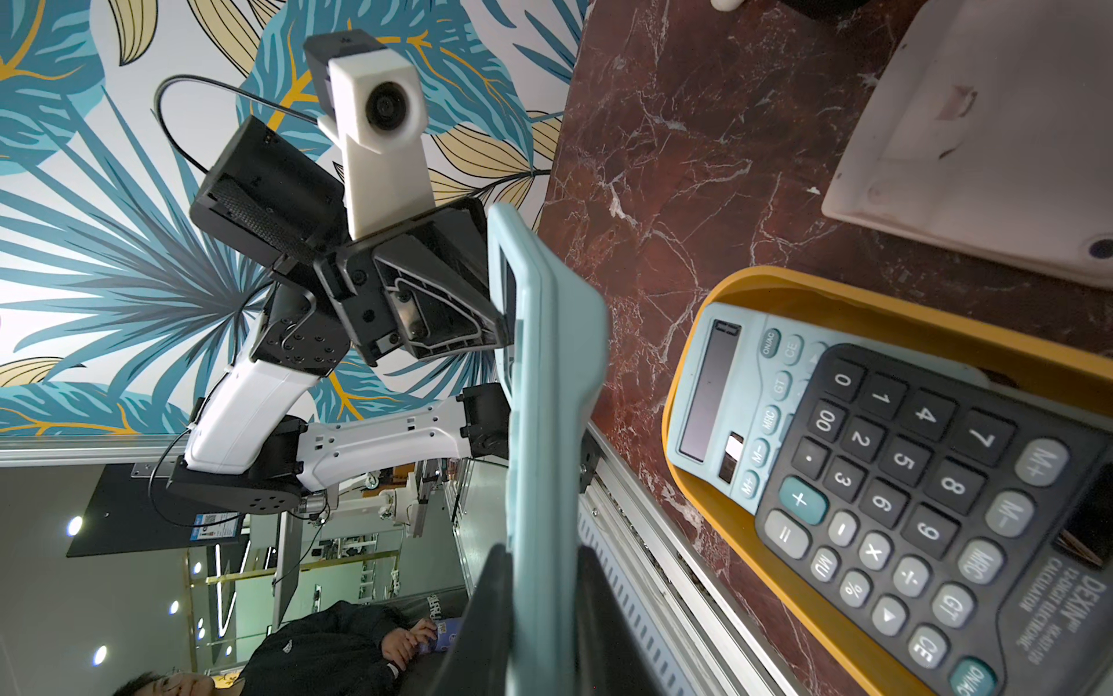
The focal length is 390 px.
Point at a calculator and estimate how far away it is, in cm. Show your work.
Pixel: (937, 506)
Endpoints: (904, 666), (1002, 394)
Apparent span = √((1002 − 904)² + (666 − 394)²) = 289 px
True span ≈ 11.9 cm
Depth = focal length × true span ÷ apparent span = 390 × 11.9 ÷ 289 = 16.1 cm
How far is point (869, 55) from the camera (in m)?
0.26
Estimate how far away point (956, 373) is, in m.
0.18
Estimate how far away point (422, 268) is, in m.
0.19
